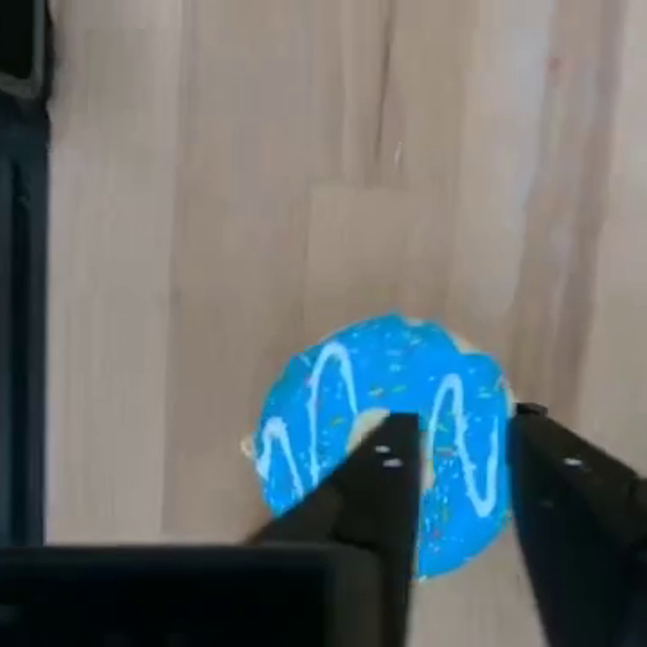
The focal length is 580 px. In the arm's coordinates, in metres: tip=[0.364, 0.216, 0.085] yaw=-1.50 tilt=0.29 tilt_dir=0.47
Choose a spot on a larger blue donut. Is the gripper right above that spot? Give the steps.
Larger blue donut: pixel (398, 367)
Going straight down, the gripper lands at: (467, 371)
Error right in the image ≈ -0.020 m
Error up in the image ≈ 0.001 m
Image right, in the arm's axes = (cos(yaw), sin(yaw)) = (cos(-1.50), sin(-1.50)) = (0.071, -0.997)
Image up, in the arm's axes = (-sin(yaw), cos(yaw)) = (0.997, 0.071)
Move = error right × image right + error up × image up = -0.020 × (0.071, -0.997) + 0.001 × (0.997, 0.071) = (0.000, 0.020) m
New position = tip + move = (0.364, 0.216) + (0.000, 0.020) = (0.364, 0.236) m
Distance to move = √(0.000² + 0.020²) = 0.02000 m
Lined up (within 0.02 m)? 0.02000 ≥ 0.02, so no
